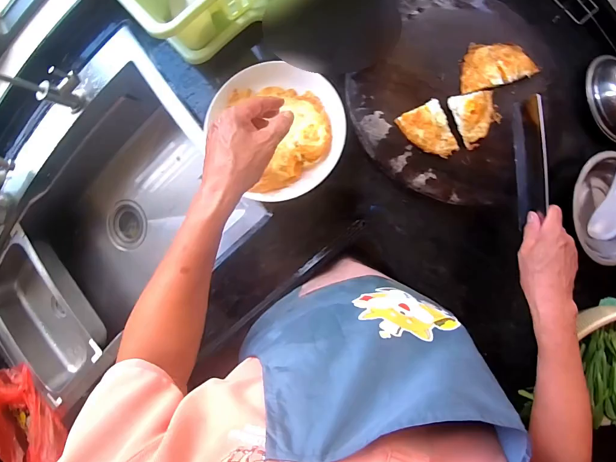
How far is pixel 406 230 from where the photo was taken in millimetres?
546

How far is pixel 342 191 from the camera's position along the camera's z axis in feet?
1.807

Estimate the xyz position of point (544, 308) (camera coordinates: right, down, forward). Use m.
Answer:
(0.265, 0.091, 0.353)

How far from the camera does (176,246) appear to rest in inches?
14.28

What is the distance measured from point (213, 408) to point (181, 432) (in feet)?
0.108

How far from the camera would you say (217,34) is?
0.484m

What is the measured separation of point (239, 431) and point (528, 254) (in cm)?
37.2

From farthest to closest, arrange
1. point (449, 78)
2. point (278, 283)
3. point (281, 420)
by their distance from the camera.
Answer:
point (278, 283) → point (449, 78) → point (281, 420)

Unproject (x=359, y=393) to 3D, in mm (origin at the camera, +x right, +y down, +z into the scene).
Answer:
(34, 115, 242)

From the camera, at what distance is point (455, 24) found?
1.534ft

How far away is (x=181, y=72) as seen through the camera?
0.537 meters

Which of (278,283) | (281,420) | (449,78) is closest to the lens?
(281,420)

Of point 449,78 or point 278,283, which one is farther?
point 278,283

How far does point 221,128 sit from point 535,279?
0.387 m

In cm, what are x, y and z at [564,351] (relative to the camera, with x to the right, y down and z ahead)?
(28.6, 14.1, 33.3)

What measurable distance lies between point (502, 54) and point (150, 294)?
1.835 ft

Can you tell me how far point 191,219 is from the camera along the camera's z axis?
0.361m

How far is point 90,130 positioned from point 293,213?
453 millimetres

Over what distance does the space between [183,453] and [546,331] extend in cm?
38.4

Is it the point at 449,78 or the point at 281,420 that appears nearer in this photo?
the point at 281,420

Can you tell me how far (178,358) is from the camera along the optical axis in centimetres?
36.7

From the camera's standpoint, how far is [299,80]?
512 millimetres
